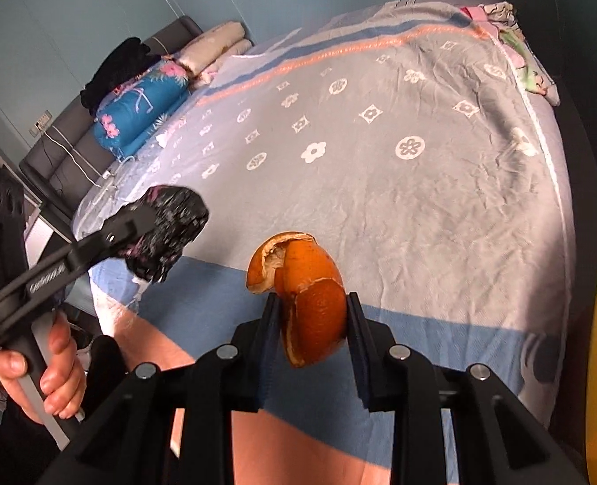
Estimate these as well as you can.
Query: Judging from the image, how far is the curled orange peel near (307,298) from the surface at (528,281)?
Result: 20.1 cm
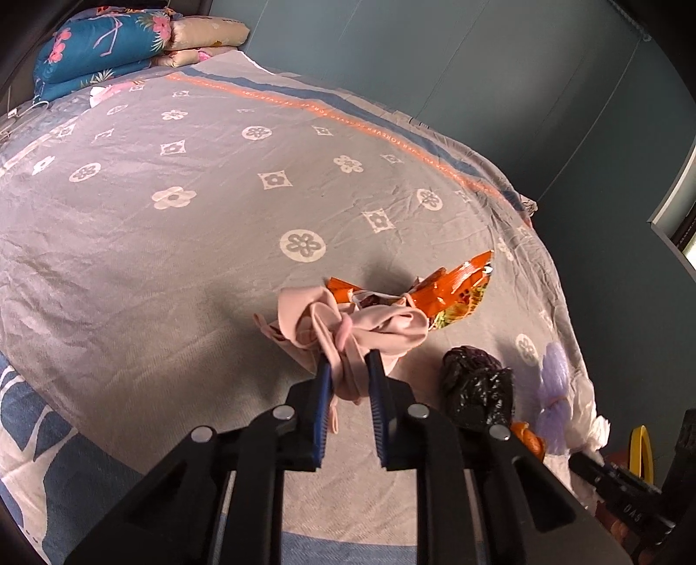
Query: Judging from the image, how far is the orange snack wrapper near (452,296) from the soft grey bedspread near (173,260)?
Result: 22.2 cm
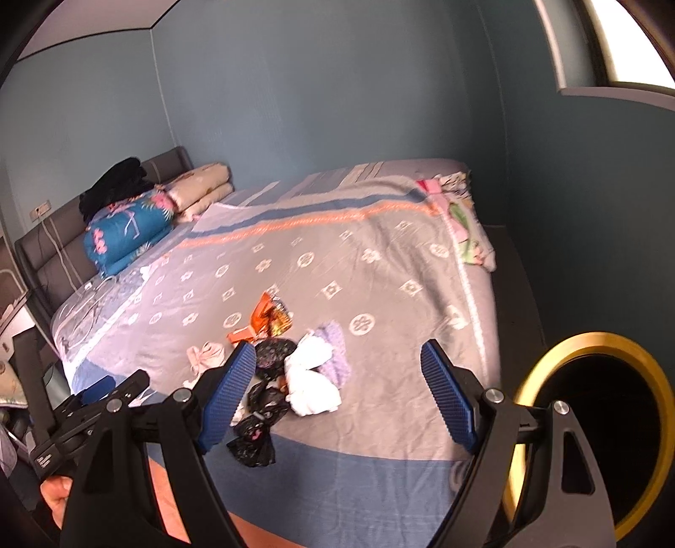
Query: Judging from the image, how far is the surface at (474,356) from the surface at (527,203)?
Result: 110.8 cm
